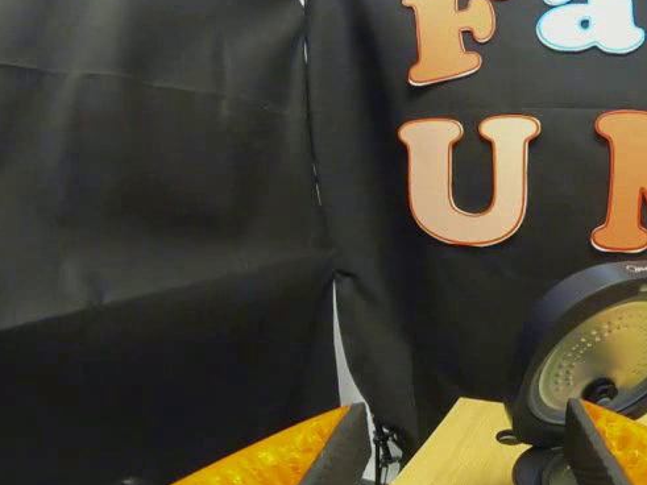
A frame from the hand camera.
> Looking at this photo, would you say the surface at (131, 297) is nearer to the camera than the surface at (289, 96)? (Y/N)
Y
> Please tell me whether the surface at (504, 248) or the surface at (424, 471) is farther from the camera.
surface at (504, 248)
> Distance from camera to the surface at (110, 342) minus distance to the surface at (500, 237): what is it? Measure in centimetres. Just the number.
-22.4
